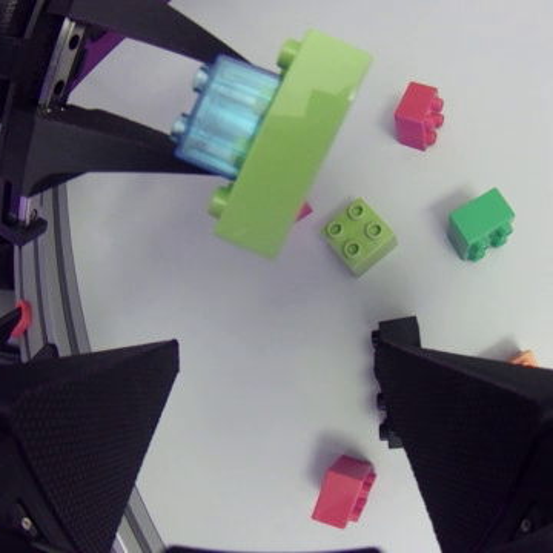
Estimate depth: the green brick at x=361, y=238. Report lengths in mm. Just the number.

190

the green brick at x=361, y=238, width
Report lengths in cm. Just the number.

3.1

